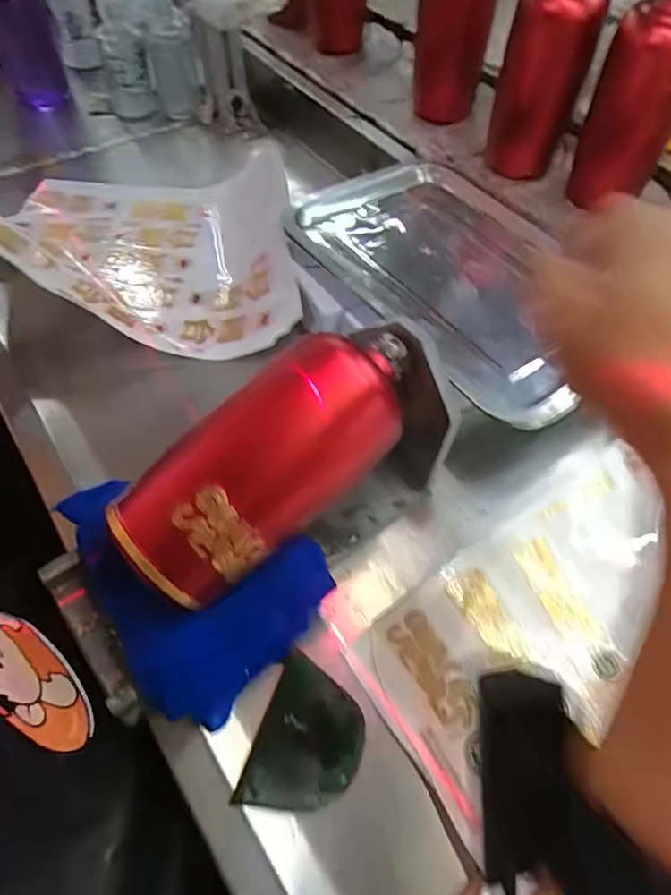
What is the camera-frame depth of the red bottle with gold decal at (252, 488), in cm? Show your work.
Edge pixels: (137, 572), (399, 350)
Actual size across the view ≈ 19.3 cm
Apparent size = √((399 − 137)² + (572 − 350)²) = 343 px
Focal length ≈ 530 px
Depth = focal length × actual size ÷ apparent size = 530 × 19.3 ÷ 343 = 29.8 cm
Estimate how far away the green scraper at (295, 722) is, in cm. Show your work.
Edge pixels: (299, 649), (238, 805)
Actual size across the view ≈ 9.6 cm
Apparent size = √((299 − 238)² + (805 − 649)²) = 168 px
Depth = focal length × actual size ÷ apparent size = 530 × 9.6 ÷ 168 = 30.3 cm
